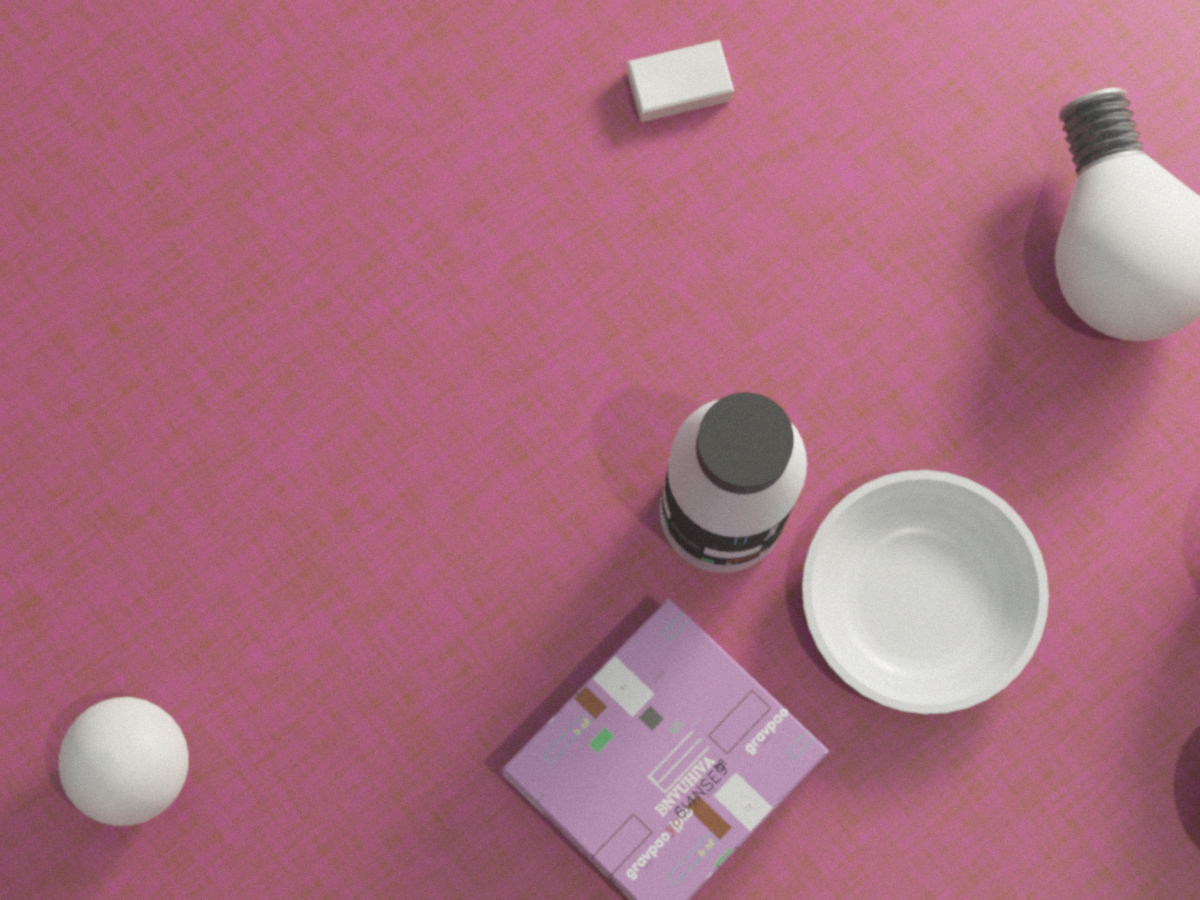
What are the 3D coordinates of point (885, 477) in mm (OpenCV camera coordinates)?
(100, 10, 853)

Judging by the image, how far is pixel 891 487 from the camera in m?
0.855

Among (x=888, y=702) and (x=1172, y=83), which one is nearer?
(x=888, y=702)

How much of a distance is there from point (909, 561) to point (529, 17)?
24.6 cm

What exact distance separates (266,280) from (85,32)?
11.8 centimetres

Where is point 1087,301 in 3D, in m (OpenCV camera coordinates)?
(0.169, -0.052, 0.849)

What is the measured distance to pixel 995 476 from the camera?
0.873 m

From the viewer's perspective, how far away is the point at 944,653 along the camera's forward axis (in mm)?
854

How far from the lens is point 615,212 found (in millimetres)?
892

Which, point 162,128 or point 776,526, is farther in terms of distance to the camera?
point 162,128

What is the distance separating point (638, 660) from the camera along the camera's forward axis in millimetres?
831

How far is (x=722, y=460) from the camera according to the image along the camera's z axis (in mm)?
756

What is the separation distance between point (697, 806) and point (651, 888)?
31 millimetres

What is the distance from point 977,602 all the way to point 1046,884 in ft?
0.327

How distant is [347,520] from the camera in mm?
866

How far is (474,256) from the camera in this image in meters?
0.888

